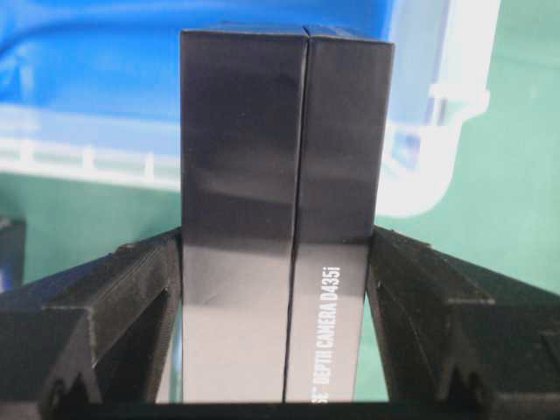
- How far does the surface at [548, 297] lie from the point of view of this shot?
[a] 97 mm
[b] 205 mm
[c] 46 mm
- a
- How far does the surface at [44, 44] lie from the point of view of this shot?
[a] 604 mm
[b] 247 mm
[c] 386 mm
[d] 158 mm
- c
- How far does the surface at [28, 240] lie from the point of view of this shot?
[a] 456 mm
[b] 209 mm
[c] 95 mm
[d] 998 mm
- a
